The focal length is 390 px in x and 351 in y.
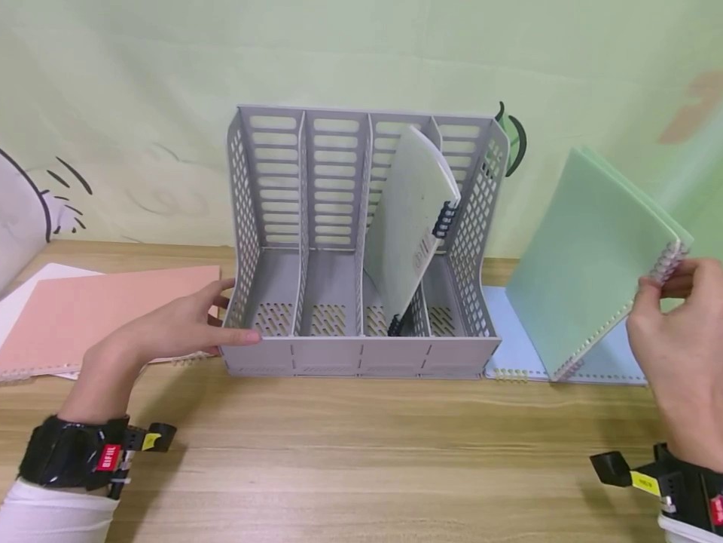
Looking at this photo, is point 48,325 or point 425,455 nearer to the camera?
point 425,455

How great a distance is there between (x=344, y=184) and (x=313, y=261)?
0.164 metres

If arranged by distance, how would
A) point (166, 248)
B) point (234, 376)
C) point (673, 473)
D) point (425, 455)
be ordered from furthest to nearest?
1. point (166, 248)
2. point (234, 376)
3. point (425, 455)
4. point (673, 473)

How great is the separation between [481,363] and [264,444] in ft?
0.920

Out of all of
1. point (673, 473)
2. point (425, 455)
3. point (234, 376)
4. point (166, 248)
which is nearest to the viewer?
point (673, 473)

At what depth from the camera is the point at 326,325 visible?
0.563 m

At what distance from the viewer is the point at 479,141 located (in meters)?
0.528

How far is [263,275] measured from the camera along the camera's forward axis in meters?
0.630

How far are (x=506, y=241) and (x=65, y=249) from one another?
741mm

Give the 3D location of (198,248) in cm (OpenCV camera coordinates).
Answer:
(-28.4, -4.4, 67.7)

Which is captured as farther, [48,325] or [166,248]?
[166,248]

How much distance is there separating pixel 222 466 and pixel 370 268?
367 millimetres

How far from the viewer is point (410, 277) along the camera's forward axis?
48.8 centimetres

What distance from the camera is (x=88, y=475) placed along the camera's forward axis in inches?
12.41

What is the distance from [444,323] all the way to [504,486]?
239 millimetres

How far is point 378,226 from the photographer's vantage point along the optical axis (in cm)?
60.3

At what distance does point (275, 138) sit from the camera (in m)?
0.513

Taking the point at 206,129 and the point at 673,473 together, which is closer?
the point at 673,473

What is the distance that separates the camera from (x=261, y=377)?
1.631 feet

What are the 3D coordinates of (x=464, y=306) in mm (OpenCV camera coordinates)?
(154, 57, 584)

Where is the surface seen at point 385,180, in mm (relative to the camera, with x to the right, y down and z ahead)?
(34, -146, 564)

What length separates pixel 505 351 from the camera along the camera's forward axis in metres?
0.545

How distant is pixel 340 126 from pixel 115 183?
0.341 metres
